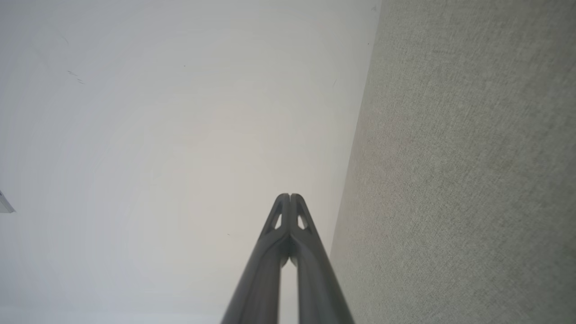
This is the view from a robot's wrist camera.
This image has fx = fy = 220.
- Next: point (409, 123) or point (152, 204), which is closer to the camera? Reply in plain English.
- Point (409, 123) is the nearer one.
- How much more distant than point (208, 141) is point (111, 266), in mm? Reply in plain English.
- About 127 millimeters further away.
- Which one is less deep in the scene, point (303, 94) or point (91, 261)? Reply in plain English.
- Point (303, 94), by the look of it.
